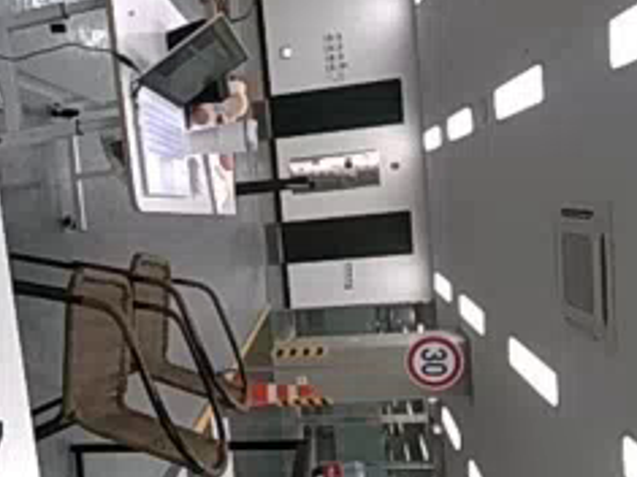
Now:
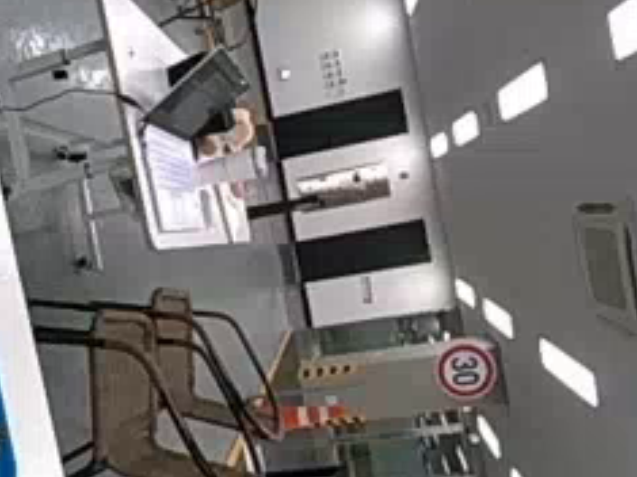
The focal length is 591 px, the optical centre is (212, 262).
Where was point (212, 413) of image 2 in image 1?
[183, 379]
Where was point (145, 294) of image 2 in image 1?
[126, 257]
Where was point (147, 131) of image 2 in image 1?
[141, 93]
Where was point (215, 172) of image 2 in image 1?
[206, 141]
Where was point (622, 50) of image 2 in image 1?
[618, 59]
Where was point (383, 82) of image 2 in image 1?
[383, 70]
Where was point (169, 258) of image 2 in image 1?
[152, 223]
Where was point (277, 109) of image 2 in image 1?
[276, 87]
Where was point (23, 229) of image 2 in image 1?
[9, 183]
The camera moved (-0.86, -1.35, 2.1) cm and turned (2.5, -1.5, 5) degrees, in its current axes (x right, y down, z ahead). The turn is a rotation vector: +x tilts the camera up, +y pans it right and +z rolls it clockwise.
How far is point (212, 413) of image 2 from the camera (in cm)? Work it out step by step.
Match in image 1: (183, 379)
Lens distortion: small
Corrected for the turn = (183, 379) rotated by (-2.5, 1.5, -5) degrees = (210, 407)
Disparity in y = 407 - 413 = -6 px, too small to triangulate
Depth ≈ 194.1 cm
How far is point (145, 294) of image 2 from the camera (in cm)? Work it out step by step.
Match in image 1: (126, 257)
Lens distortion: small
Corrected for the turn = (126, 257) rotated by (-2.5, 1.5, -5) degrees = (143, 290)
Disparity in y = 290 - 294 = -4 px, too small to triangulate
Depth ≈ 315.8 cm
